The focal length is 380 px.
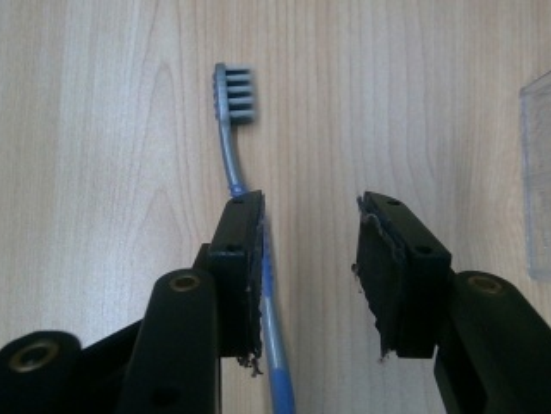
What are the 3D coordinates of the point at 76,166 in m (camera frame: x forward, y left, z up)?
(0.169, 0.090, 0.018)

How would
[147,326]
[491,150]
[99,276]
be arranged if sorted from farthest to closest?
[491,150] → [99,276] → [147,326]

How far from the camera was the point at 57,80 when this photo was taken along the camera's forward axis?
0.562ft

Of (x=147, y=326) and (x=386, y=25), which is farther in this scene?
(x=386, y=25)

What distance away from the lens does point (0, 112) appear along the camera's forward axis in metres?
0.168

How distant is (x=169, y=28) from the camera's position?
0.178m

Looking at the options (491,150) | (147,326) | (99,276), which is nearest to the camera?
(147,326)

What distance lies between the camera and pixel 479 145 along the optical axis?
186mm

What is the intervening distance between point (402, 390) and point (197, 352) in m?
0.150

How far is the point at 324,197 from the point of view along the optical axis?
0.581ft

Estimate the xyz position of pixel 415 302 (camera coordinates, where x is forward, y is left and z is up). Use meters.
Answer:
(0.076, -0.028, -0.019)

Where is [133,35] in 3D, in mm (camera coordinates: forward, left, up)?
(176, 67, 81)

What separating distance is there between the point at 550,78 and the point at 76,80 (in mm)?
218

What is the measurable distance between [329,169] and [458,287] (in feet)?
0.371

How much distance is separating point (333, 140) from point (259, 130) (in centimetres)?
3.6

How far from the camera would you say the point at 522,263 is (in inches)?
7.18

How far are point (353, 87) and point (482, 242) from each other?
98mm

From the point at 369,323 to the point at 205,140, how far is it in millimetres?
114

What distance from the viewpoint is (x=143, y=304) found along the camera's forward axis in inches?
6.53

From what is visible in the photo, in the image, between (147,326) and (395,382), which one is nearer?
(147,326)

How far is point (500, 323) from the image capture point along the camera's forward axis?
6.1cm

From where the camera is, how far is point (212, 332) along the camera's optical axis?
0.197ft

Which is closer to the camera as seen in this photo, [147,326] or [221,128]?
[147,326]
